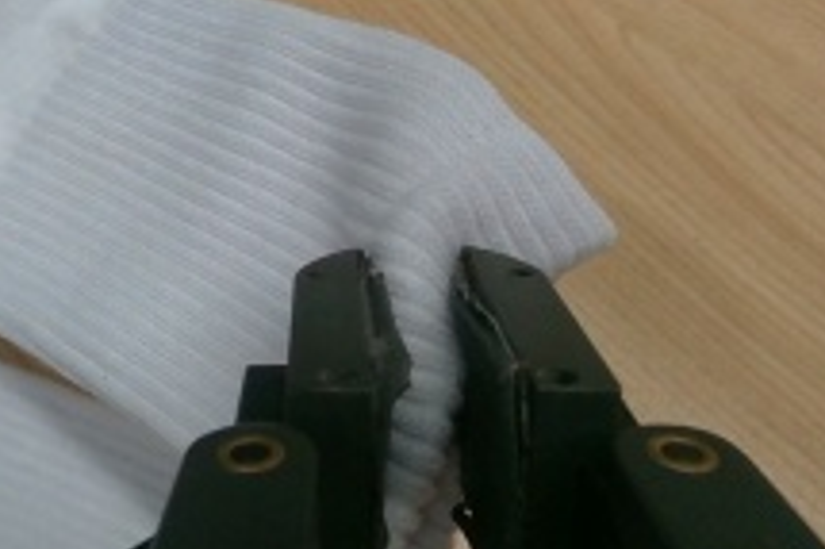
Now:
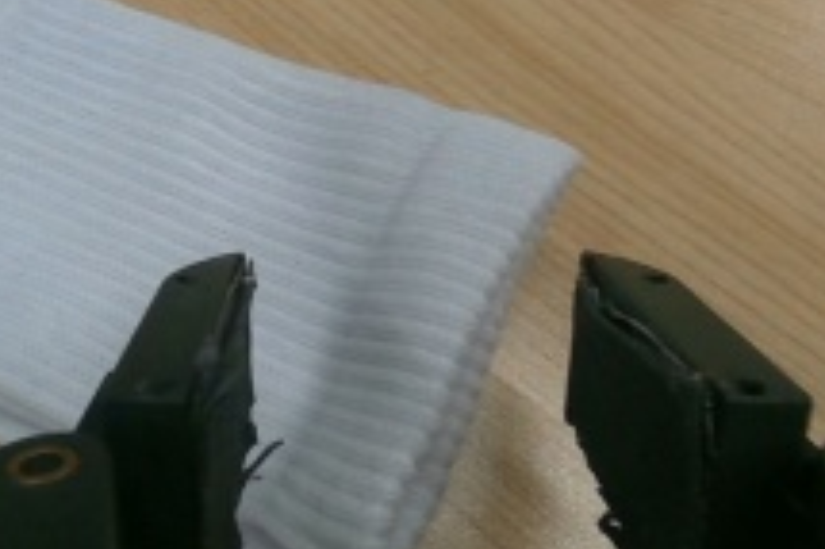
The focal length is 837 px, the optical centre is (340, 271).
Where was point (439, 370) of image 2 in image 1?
hidden
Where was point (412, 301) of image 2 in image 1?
hidden
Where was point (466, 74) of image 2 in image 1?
[732, 242]
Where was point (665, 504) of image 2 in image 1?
on the gripper
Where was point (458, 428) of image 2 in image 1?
out of view
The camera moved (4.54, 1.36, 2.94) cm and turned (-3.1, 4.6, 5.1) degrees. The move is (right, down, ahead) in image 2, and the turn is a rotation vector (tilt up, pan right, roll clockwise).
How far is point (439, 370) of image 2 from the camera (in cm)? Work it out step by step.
Same point in image 1: hidden, so can't triangulate
Depth ≈ 10.3 cm
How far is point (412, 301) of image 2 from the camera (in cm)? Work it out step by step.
Same point in image 1: hidden, so can't triangulate
Depth ≈ 11.0 cm
